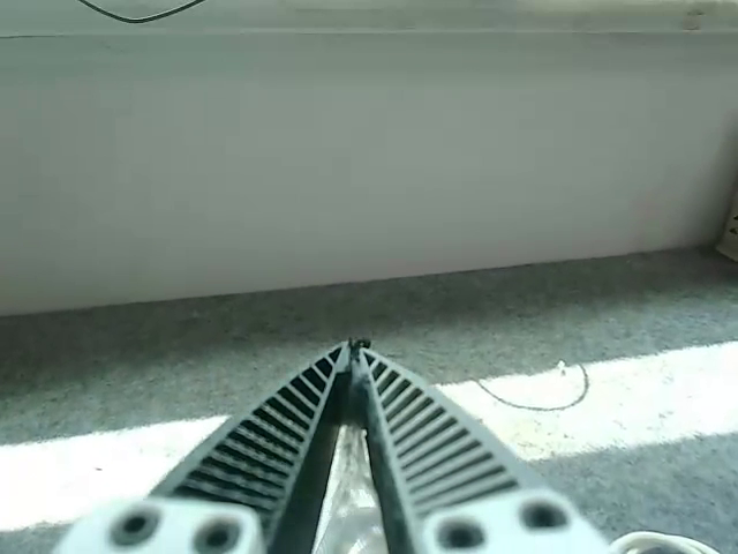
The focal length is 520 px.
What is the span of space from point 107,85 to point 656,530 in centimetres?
48.7

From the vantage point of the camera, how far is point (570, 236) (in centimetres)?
58.0

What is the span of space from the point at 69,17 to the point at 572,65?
416mm

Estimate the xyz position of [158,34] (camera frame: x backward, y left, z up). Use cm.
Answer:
(-38.2, 15.4, 17.7)

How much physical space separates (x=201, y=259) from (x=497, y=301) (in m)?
0.292

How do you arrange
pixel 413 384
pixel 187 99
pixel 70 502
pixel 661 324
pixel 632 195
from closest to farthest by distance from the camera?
pixel 413 384
pixel 70 502
pixel 187 99
pixel 661 324
pixel 632 195

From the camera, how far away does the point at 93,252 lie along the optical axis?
47.8 centimetres

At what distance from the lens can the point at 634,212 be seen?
58.3 centimetres

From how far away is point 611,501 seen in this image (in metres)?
0.314

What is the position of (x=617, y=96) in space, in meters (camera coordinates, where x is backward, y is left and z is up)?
(-0.511, -0.243, 0.176)

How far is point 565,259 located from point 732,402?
0.781ft

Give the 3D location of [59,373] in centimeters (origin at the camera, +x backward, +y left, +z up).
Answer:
(-41.7, 24.7, -7.7)

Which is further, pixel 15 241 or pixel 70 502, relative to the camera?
pixel 15 241

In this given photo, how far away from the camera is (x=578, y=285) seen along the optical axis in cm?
54.4

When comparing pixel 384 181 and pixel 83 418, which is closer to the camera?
pixel 83 418

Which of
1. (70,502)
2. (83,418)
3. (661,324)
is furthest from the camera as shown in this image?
(661,324)

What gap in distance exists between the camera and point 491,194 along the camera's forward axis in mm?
535

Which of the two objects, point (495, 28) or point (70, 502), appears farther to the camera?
point (495, 28)

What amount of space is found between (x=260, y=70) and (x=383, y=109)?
0.111 m

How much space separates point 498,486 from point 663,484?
30.7 centimetres

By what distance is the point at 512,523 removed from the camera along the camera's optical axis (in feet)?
0.239

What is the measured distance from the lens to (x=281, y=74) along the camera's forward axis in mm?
436

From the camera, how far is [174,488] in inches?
3.33
